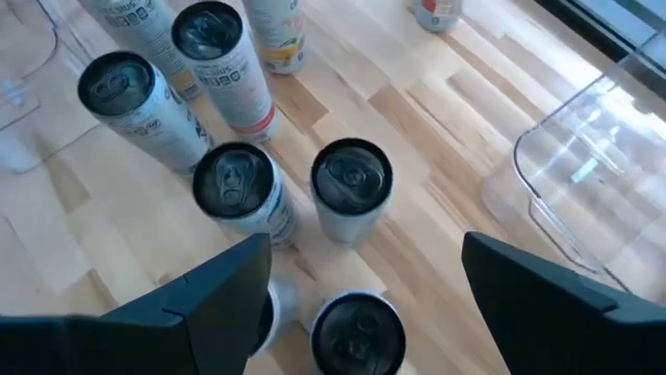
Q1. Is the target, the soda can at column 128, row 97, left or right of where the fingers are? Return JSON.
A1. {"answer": "left"}

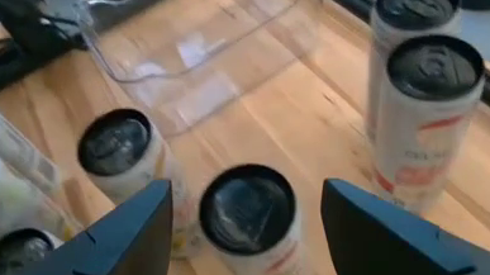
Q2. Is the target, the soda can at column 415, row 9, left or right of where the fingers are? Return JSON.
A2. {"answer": "right"}

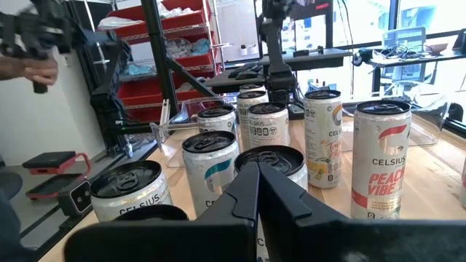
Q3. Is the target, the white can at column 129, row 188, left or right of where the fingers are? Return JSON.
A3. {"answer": "left"}

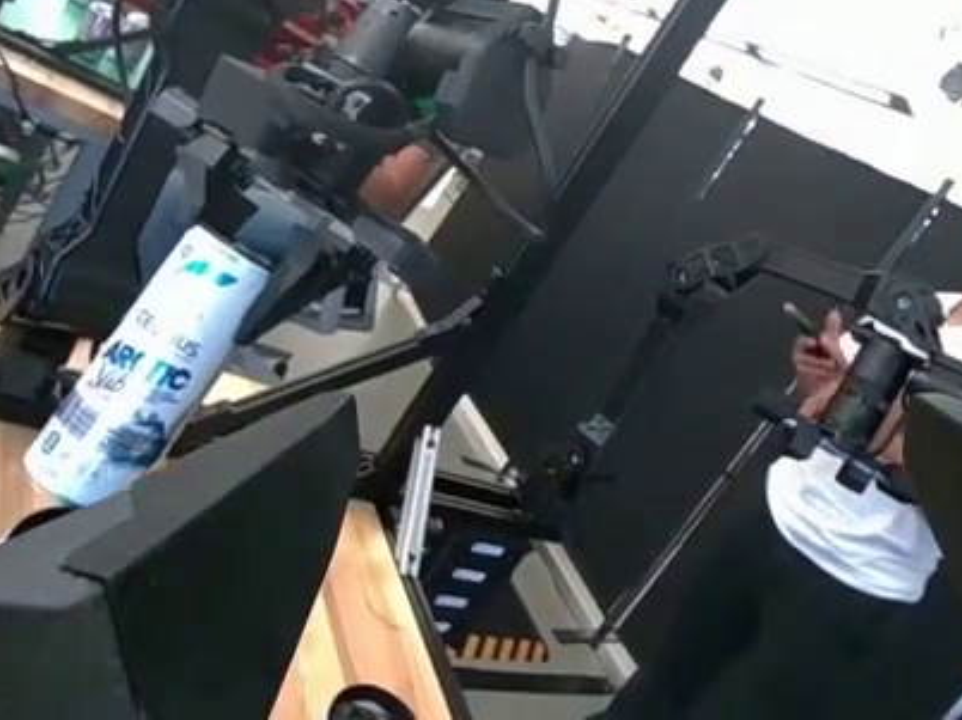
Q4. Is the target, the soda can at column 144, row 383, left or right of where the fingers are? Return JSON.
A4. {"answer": "left"}

